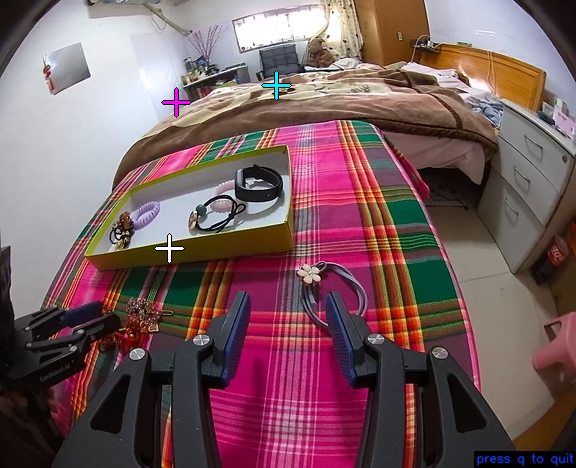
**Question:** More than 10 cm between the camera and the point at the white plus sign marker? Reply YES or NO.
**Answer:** YES

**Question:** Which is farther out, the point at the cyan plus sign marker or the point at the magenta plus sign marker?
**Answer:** The point at the magenta plus sign marker is farther.

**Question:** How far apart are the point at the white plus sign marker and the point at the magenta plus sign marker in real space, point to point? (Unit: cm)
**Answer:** That's roughly 264.3 cm.

